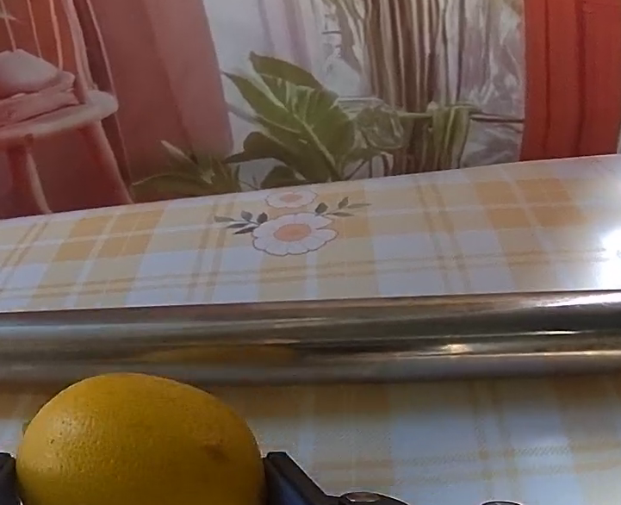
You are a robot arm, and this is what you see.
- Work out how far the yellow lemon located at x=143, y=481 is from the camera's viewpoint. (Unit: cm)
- The depth is 11.2 cm.
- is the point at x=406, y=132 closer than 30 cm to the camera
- no
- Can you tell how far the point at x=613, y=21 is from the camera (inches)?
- It's about 19.9 in away.
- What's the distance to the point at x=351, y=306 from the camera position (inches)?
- It's 8.0 in away.
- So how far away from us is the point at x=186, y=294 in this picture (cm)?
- Estimated at 26.5 cm.
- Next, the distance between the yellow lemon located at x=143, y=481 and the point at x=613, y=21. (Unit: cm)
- It comes to 56.1 cm.
